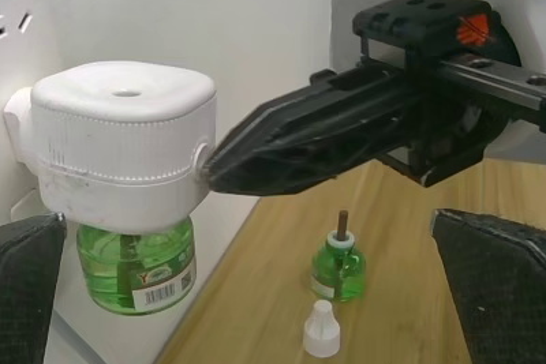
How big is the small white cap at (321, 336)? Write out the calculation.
Real size ≈ 4.2 cm
Edge pixels: (321, 300), (321, 357)
Size in pixels = 357 − 300 = 57 px
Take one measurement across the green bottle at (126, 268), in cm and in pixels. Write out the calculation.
Real size ≈ 4.2 cm
Edge pixels: (84, 272), (196, 263)
Size in pixels = √((196 − 84)² + (272 − 263)²) = 112 px
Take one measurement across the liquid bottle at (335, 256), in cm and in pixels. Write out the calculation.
Real size ≈ 3.9 cm
Edge pixels: (313, 256), (363, 256)
Size in pixels = 363 − 313 = 50 px
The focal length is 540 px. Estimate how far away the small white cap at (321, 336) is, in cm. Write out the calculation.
Distance = focal length × real size / size in pixels = 540 × 4.2 / 57 = 39.8 cm
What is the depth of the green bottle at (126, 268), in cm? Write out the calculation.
Distance = focal length × real size / size in pixels = 540 × 4.2 / 112 = 20.2 cm
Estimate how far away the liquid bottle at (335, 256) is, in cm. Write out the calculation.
Distance = focal length × real size / size in pixels = 540 × 3.9 / 50 = 42.1 cm
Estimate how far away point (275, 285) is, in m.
0.441
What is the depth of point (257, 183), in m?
0.168
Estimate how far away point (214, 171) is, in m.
0.165
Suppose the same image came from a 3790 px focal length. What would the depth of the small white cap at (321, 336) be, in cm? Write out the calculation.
Distance = focal length × real size / size in pixels = 3790 × 4.2 / 57 = 279.3 cm
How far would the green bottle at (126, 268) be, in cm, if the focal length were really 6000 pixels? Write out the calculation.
Distance = focal length × real size / size in pixels = 6000 × 4.2 / 112 = 225.0 cm
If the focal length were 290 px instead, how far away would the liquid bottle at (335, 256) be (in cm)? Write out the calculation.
Distance = focal length × real size / size in pixels = 290 × 3.9 / 50 = 22.6 cm
